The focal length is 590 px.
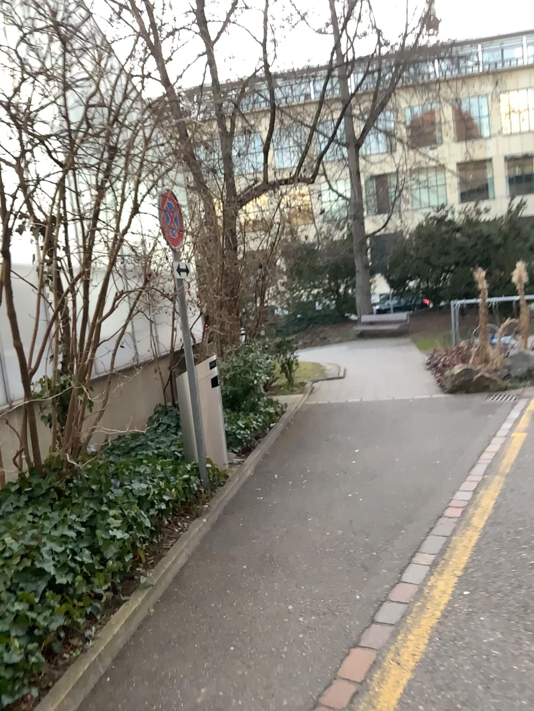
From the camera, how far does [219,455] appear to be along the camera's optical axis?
186 inches

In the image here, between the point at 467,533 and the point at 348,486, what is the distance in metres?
1.18

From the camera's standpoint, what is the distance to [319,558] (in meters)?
3.40

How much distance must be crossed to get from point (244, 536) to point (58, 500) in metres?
1.19

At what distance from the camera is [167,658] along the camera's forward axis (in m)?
2.57

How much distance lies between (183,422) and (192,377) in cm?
36

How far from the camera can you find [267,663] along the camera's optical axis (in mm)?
2475

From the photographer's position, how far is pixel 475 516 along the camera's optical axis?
3789 millimetres

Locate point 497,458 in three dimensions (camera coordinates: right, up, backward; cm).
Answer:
(190, -90, -482)

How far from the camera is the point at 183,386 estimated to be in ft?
15.4

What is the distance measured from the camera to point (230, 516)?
4.18m

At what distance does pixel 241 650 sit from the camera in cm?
258

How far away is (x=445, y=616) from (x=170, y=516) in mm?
1872

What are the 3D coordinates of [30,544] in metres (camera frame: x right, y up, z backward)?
(-1.16, -0.97, -2.91)

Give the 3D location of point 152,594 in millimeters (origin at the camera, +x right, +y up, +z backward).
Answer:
(-577, -1263, -3016)

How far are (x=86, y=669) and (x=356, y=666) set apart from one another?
3.63ft

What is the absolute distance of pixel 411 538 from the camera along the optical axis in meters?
3.56
